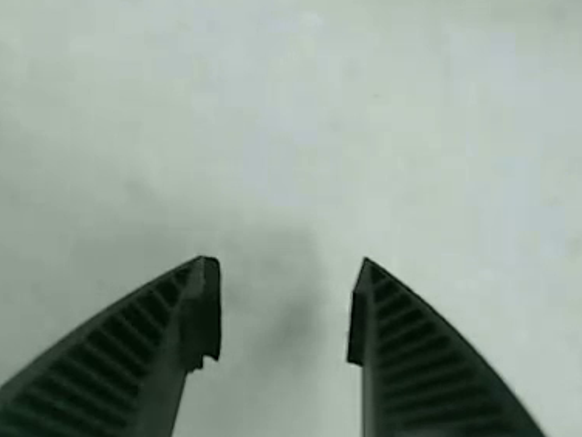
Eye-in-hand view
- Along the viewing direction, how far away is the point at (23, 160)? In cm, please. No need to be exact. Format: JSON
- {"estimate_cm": 13}
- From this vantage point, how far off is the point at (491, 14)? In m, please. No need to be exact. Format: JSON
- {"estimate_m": 0.14}
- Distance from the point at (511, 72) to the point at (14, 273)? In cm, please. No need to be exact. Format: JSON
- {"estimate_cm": 11}
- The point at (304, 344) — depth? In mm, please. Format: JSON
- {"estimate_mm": 137}
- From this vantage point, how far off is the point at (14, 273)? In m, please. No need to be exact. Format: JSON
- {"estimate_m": 0.13}
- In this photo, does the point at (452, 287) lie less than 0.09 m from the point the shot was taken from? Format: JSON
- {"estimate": false}
